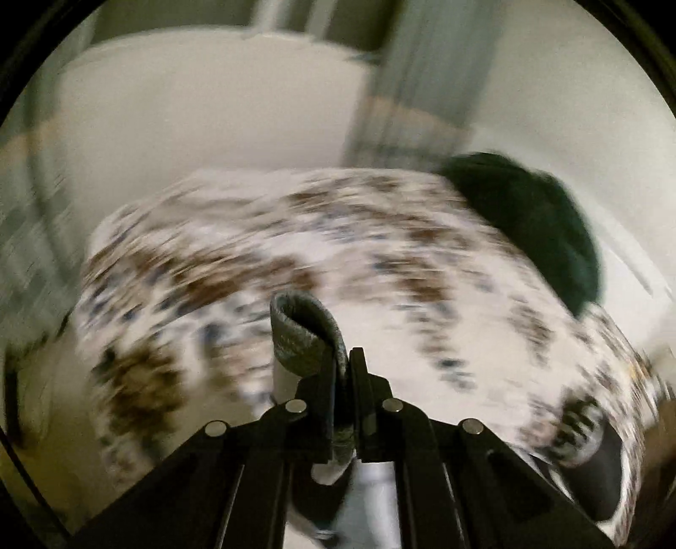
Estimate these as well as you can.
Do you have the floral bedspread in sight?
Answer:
Yep.
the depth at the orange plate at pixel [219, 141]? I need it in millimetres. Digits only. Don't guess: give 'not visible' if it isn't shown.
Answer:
not visible
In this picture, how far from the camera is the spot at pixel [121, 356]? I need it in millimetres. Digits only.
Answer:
268
